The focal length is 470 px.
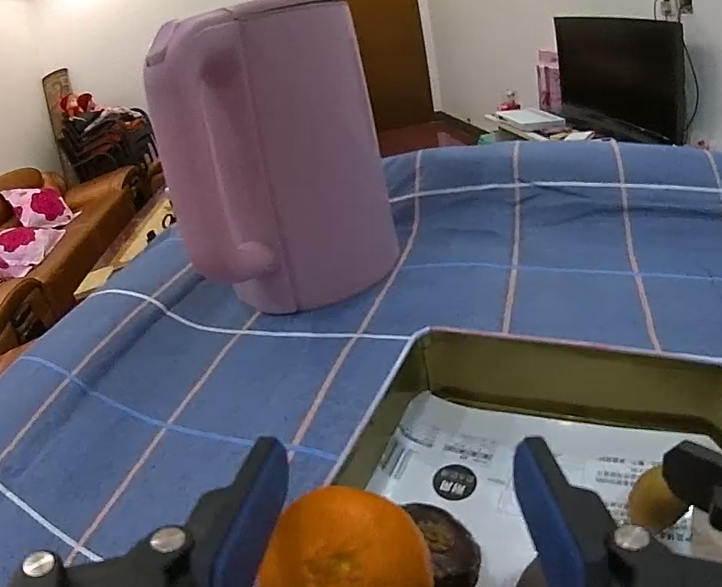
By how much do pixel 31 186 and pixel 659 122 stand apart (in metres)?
3.628

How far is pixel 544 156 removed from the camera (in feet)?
1.195

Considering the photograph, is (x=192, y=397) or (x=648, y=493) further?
(x=192, y=397)

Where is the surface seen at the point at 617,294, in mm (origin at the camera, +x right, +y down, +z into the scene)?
(167, -1, 273)

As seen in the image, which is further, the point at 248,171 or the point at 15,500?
the point at 248,171

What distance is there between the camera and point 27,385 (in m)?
0.261

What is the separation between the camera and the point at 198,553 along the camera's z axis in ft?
0.229

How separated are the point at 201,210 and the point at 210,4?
414.5 centimetres

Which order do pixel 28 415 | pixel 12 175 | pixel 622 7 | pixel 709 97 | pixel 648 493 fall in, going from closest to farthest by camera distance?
1. pixel 648 493
2. pixel 28 415
3. pixel 709 97
4. pixel 622 7
5. pixel 12 175

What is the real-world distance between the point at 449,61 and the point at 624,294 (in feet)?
12.971

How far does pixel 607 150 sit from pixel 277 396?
326mm

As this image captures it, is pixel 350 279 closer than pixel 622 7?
Yes

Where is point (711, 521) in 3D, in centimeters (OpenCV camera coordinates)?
(8.7, 5.6, 8.2)

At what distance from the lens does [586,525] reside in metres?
0.073

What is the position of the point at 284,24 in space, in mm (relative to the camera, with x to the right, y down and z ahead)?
(-48, -160, 245)

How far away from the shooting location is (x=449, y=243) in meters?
0.371

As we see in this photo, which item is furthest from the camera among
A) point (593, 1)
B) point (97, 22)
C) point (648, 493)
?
point (97, 22)

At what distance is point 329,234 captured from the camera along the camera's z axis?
0.315m

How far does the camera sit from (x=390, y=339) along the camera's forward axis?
0.919 ft

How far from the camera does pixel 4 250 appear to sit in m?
1.802

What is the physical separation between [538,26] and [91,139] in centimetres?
331.0

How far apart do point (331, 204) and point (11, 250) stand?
227.3 centimetres

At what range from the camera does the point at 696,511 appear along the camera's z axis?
13.8 centimetres
